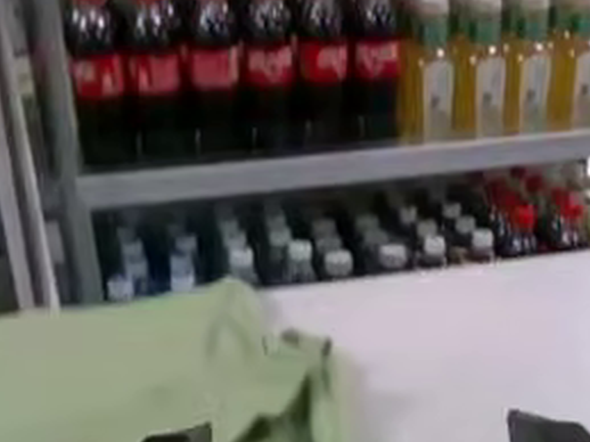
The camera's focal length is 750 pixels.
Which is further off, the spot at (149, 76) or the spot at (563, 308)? the spot at (149, 76)
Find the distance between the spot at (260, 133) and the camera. 39.9 in
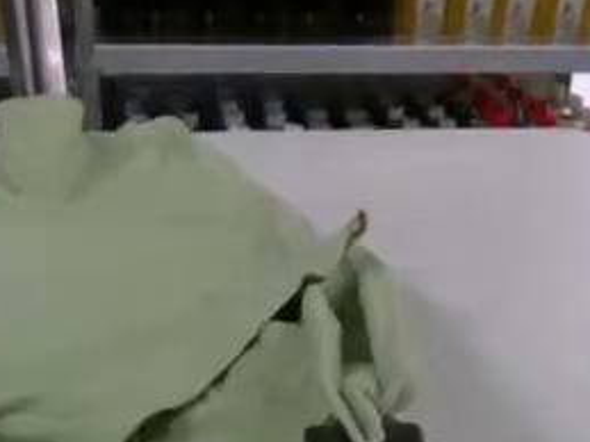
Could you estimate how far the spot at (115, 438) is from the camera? 11.1 in
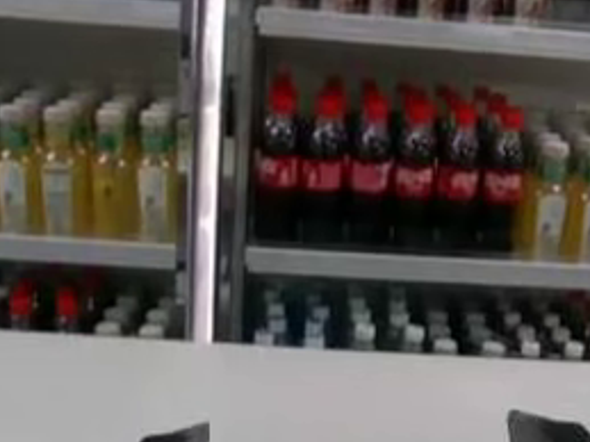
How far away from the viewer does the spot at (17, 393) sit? 22.1 in
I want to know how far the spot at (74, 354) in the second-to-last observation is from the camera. 13.0 in
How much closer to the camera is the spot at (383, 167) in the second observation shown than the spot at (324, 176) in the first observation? 18.3 in
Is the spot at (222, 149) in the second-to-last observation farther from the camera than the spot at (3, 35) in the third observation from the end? no
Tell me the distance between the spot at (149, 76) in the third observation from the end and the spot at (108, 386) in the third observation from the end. 25.1 in
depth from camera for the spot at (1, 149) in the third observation 47.4 in
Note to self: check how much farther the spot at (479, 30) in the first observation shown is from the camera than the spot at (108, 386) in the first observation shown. 25.1 in
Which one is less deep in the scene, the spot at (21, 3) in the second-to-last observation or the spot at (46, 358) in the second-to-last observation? the spot at (46, 358) in the second-to-last observation
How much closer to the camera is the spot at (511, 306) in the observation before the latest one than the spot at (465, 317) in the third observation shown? 38.0 in
